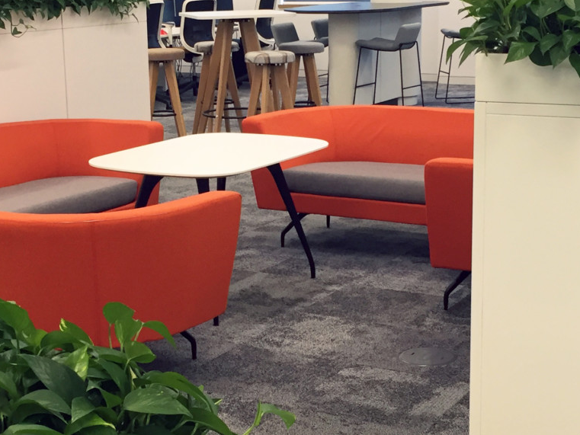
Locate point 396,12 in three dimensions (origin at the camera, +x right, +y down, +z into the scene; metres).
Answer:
(0.95, -1.83, 9.68)

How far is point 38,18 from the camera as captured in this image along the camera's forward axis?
537 centimetres

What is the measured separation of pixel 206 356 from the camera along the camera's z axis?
12.6 ft

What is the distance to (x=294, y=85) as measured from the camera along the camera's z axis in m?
8.79

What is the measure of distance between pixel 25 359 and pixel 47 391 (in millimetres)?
100

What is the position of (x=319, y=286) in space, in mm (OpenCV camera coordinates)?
(130, 304, 4737)

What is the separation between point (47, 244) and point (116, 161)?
4.47ft

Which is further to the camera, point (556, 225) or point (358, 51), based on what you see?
point (358, 51)

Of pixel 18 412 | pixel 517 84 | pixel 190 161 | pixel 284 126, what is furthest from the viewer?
pixel 284 126

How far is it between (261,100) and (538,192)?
593 centimetres

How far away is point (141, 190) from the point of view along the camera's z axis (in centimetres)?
465

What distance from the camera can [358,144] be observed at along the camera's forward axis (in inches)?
222

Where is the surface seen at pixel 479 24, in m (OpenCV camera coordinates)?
(0.41, -0.41, 2.33)

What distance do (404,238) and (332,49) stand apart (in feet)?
12.5

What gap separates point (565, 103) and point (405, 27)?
6.80 m

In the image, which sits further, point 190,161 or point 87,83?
point 87,83

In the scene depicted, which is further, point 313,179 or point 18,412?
point 313,179

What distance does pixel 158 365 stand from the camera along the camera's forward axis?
3.74 meters

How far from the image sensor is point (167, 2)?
12.3 meters

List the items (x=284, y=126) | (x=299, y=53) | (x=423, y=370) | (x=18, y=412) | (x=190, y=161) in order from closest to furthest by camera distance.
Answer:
1. (x=18, y=412)
2. (x=423, y=370)
3. (x=190, y=161)
4. (x=284, y=126)
5. (x=299, y=53)

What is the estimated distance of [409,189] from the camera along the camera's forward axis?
191 inches

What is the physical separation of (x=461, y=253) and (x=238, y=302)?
96 centimetres

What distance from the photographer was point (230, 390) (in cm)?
352
